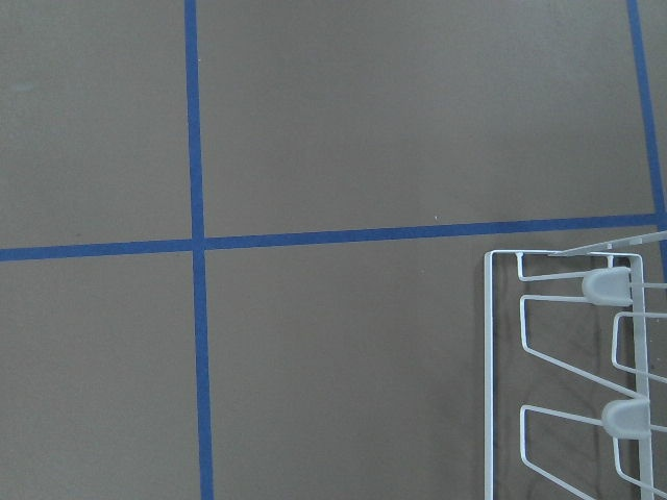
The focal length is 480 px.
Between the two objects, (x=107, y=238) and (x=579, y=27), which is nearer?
(x=107, y=238)

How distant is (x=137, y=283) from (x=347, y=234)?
18.1 cm

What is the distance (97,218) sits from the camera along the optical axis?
16.06 inches

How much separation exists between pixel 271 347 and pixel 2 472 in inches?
9.26

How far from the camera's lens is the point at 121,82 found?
1.382ft

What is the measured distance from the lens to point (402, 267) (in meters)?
0.41

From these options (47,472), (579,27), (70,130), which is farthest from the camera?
(579,27)

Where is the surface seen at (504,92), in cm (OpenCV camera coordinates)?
(15.4, -14.4, 43.5)

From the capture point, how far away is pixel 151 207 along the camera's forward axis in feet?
1.35

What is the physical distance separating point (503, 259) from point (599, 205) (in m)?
0.10

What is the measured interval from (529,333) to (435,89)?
0.753ft

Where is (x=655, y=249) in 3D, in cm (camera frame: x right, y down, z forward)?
(28.3, -0.2, 42.5)

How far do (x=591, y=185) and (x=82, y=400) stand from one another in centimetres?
46.9

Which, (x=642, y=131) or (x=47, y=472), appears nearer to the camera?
(x=47, y=472)

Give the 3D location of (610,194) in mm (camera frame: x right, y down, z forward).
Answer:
(245, -51, 428)

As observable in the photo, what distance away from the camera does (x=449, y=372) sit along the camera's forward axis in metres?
0.41

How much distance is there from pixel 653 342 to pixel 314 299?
0.29 m

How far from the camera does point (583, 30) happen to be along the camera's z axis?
0.44 metres

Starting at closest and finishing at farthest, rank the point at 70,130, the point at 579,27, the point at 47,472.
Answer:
the point at 47,472, the point at 70,130, the point at 579,27

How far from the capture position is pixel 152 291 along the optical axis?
40.3 cm

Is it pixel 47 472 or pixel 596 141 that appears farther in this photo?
pixel 596 141

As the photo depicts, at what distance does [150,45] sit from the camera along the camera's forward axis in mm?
426

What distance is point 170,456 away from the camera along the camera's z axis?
390 millimetres
